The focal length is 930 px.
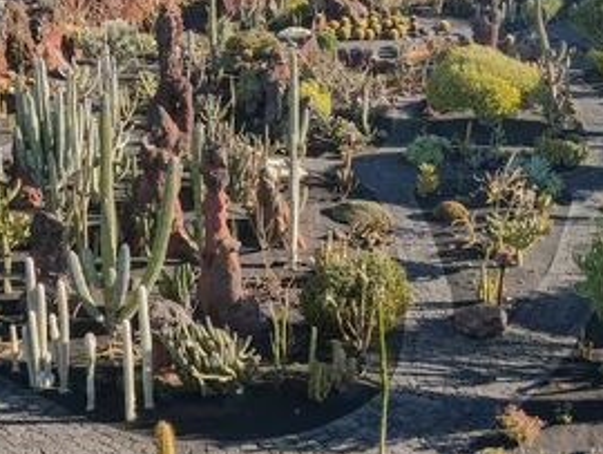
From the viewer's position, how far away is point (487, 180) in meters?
22.6

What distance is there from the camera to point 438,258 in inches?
750

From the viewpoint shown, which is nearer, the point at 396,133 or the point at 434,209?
the point at 434,209

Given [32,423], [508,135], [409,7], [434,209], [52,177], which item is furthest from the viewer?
[409,7]

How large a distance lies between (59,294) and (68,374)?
5.42 feet

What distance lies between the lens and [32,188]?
20255 millimetres

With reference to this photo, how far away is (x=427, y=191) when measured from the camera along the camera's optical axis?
2264 cm

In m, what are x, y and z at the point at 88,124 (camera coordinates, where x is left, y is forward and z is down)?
(4.15, 17.74, -2.00)

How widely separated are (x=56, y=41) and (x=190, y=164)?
14.5 metres

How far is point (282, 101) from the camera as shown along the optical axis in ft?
82.8

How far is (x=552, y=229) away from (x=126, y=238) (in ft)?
30.9

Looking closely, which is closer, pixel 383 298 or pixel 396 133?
pixel 383 298

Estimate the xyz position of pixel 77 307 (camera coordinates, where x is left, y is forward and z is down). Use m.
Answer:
(3.86, 15.72, 1.38)

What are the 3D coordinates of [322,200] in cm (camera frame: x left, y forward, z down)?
(-47, 2175, -63)

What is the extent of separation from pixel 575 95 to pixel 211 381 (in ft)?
74.7

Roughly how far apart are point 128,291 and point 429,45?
2411 centimetres

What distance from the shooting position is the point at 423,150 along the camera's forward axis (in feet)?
81.3

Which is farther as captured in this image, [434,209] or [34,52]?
[34,52]

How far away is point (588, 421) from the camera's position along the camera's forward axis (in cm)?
1384

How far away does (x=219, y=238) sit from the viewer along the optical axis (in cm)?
1504

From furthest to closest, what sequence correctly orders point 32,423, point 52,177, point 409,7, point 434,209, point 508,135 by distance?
point 409,7 > point 508,135 > point 434,209 > point 52,177 > point 32,423

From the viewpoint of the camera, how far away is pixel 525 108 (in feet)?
98.4

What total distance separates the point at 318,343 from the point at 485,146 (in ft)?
40.5
